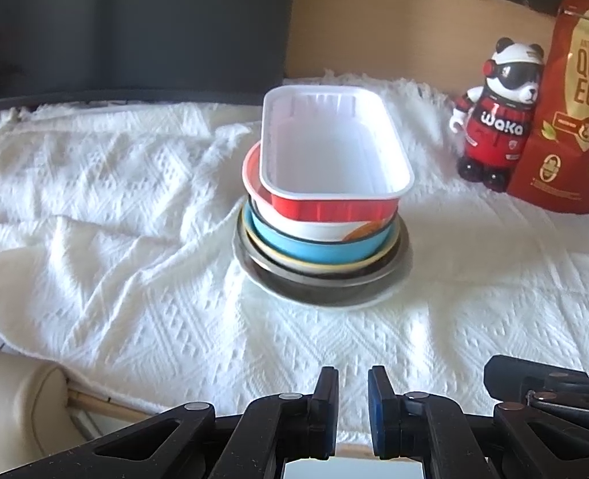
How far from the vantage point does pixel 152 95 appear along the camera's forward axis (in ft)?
1.97

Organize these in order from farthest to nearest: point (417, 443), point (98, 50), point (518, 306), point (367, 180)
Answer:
point (98, 50), point (518, 306), point (367, 180), point (417, 443)

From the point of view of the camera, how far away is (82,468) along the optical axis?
0.207 feet

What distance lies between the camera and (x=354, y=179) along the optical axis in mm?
365

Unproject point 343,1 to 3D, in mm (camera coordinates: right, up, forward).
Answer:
(66, 382, 610)

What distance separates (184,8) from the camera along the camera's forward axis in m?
0.53

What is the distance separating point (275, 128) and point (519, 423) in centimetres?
36.8

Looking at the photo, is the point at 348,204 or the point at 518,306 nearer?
the point at 348,204

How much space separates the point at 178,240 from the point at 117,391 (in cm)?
19.1

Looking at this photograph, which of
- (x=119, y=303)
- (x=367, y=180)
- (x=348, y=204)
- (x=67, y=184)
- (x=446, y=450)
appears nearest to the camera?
(x=446, y=450)

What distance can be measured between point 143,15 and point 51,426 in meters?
0.53

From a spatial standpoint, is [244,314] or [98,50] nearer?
[244,314]

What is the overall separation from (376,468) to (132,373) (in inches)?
8.73

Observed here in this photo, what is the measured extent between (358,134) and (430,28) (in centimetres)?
34.5

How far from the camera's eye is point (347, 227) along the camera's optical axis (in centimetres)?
34.9

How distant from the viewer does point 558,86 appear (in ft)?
1.63

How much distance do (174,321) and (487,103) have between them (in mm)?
516

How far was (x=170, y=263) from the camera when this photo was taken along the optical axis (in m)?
0.43

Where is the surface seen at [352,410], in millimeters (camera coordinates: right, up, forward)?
(46, -141, 333)

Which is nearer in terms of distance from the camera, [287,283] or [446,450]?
[446,450]

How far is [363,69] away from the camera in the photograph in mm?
674

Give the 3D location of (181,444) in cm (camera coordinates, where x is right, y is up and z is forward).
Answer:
(-2.3, -3.9, 7.6)

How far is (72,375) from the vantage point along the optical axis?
32.6cm
